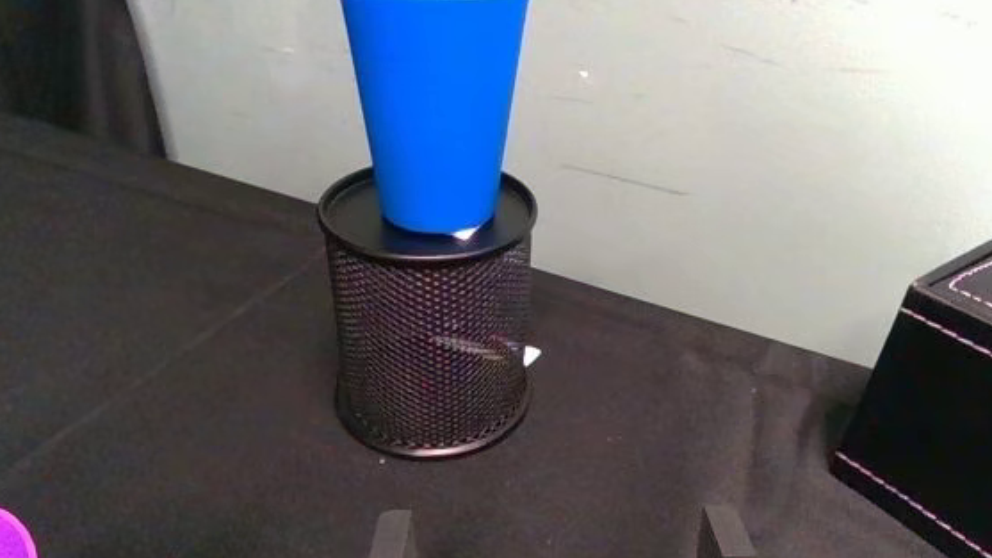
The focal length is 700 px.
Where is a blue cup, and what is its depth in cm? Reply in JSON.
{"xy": [433, 34], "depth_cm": 20.8}
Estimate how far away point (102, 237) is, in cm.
43.1
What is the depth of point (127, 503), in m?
0.26
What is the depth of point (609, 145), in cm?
64.6
